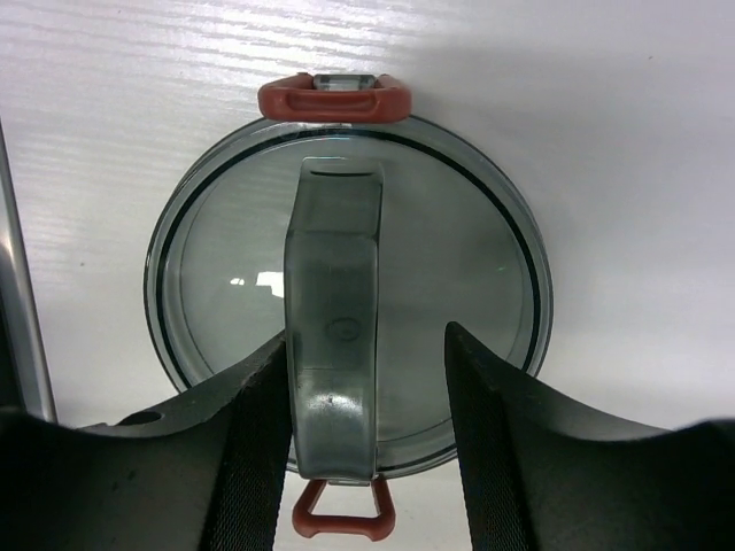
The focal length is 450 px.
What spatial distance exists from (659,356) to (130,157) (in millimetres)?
208

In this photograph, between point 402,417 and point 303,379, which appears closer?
point 303,379

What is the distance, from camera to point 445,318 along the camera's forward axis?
0.165 m

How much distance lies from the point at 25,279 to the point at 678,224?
9.49 inches

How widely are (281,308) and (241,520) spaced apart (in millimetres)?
87

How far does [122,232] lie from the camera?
165mm

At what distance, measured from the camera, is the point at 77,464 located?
4.4 centimetres

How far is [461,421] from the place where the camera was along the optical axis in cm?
12.2

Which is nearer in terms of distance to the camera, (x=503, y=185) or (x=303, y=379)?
(x=303, y=379)

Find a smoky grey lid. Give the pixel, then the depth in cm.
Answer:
(471, 264), 15.7 cm

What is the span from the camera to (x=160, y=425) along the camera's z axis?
0.070 metres

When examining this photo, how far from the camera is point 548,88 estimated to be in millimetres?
140

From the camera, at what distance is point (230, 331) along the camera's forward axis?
6.66 inches

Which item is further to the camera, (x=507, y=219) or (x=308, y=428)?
(x=507, y=219)

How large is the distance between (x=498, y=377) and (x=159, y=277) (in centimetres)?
12.2

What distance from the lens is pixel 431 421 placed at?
18.2 cm

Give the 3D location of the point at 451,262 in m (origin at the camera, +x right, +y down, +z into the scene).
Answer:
(0.027, -0.005, 0.157)

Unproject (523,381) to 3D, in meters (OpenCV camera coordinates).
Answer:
(0.031, 0.022, 0.094)
